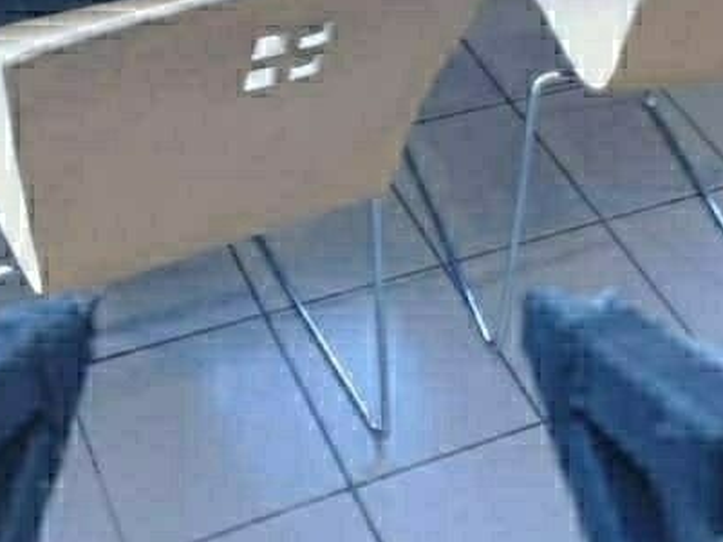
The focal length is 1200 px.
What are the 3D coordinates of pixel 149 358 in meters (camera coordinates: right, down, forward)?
(-0.277, 0.114, 1.542)

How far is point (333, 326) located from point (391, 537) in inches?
11.88

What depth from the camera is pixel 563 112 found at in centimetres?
189.1

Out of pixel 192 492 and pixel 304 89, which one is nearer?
pixel 304 89

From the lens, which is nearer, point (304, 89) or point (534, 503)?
point (304, 89)

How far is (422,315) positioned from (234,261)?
27.1cm

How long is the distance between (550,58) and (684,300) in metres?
0.538

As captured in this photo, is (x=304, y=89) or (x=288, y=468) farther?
(x=288, y=468)

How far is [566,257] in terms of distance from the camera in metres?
1.697

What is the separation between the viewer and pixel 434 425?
1.547 meters

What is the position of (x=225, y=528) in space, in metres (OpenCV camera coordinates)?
(-0.165, 0.312, 1.431)

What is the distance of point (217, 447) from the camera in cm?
149.6

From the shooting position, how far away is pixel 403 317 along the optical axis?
1627 millimetres

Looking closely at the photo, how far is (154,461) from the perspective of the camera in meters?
1.472

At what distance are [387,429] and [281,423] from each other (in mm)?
138

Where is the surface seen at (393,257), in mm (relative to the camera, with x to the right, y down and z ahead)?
(44, -19, 1676)

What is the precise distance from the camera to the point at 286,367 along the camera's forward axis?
5.147 ft

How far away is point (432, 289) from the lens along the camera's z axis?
1664mm

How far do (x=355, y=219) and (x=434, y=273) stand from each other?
0.484 feet

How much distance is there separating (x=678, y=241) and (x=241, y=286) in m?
0.637

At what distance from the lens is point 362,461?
150.8 cm
